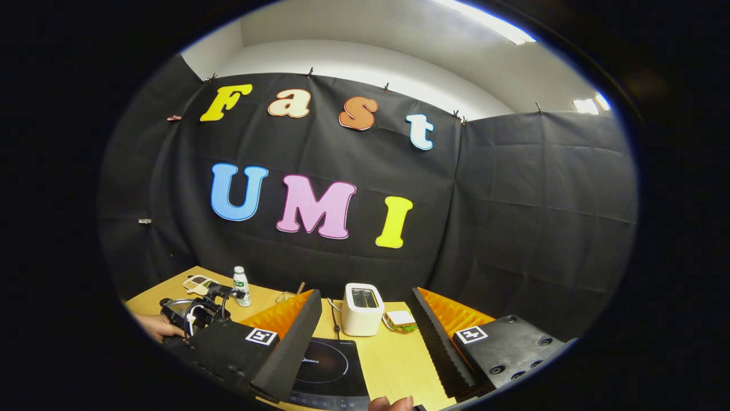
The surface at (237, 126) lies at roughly 0.74 metres from the camera.
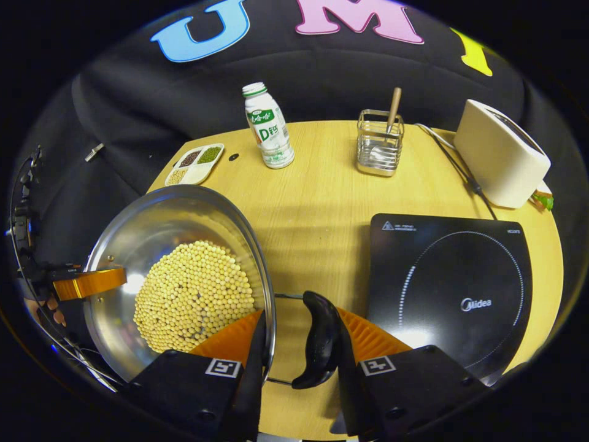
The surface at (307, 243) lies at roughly 0.29 metres from the camera.
